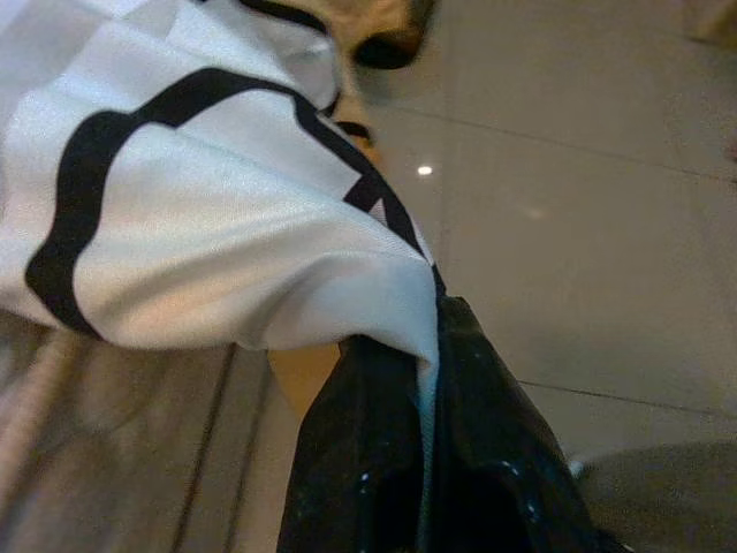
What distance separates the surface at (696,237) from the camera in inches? roughly 35.5 inches
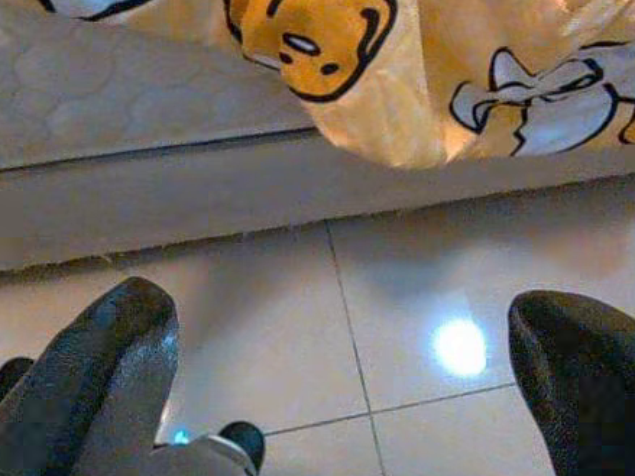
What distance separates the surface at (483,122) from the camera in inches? roughly 21.1 inches
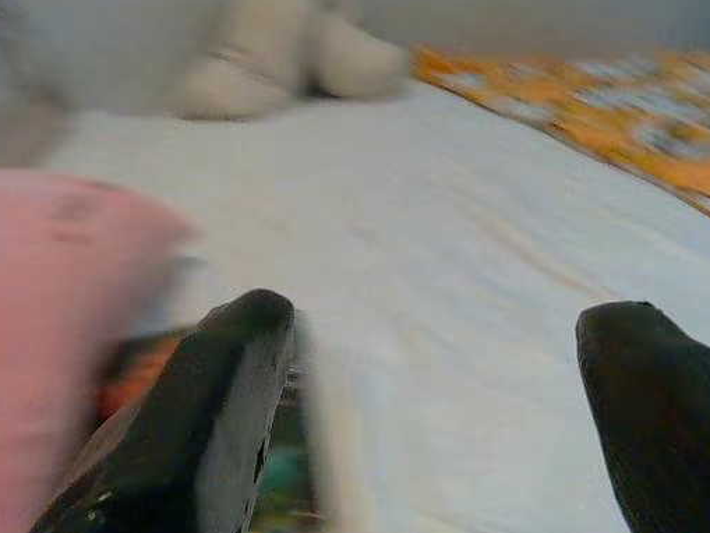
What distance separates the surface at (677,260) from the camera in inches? roughly 18.4 inches
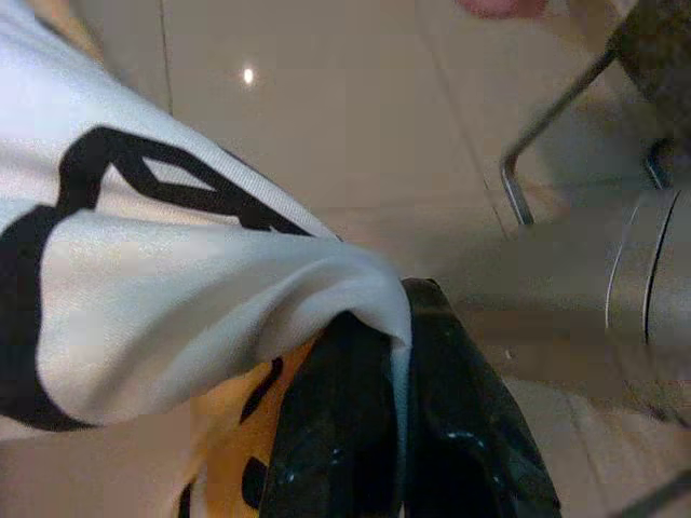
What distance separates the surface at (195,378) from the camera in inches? roughly 2.6 inches
